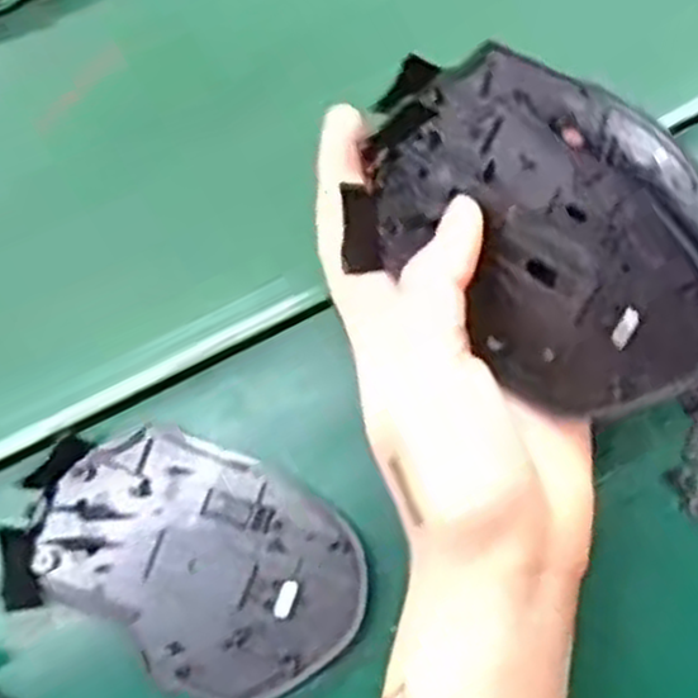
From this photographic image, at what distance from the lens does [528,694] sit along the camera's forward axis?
27.5cm

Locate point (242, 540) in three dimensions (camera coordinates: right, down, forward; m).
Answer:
(-0.033, 0.063, 0.341)

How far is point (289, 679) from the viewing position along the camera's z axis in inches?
13.01

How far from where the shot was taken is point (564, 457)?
0.291m

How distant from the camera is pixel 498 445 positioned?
0.267m

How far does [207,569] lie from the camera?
13.53 inches

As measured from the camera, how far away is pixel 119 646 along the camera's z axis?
1.134 feet

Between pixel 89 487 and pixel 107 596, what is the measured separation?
0.037 m

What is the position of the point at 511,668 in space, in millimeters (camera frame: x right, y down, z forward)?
(46, 88, 271)

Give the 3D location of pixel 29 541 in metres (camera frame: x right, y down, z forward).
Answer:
(-0.102, 0.063, 0.354)

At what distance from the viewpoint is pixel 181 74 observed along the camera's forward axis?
415 mm

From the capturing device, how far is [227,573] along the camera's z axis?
341 millimetres

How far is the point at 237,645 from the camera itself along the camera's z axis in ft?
1.102
